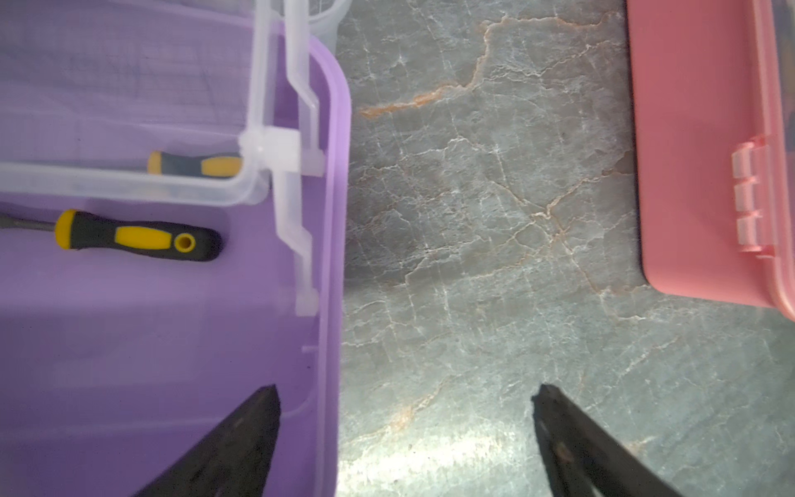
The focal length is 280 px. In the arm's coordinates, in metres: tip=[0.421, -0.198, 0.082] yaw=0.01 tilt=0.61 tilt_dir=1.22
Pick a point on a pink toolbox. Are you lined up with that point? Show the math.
Pink toolbox: at (713, 50)
Going straight down, the gripper lands at: (373, 351)
Gap right in the image: about 0.190 m
Gap up in the image: about 0.161 m
Image right, in the arm's axes = (cos(yaw), sin(yaw)) = (cos(0.01), sin(0.01)) = (1.000, 0.010)
Image up, in the arm's axes = (-sin(yaw), cos(yaw)) = (-0.010, 1.000)
Move = gap right * image right + gap up * image up = 0.190 * (1.000, 0.010) + 0.161 * (-0.010, 1.000) = (0.188, 0.163) m
Goal = tip + move = (0.421, -0.198) + (0.188, 0.163) = (0.609, -0.035) m
Length of the move = sqrt(0.188^2 + 0.163^2) = 0.249 m
Lined up (within 0.02 m)? 0.249 >= 0.02, so no
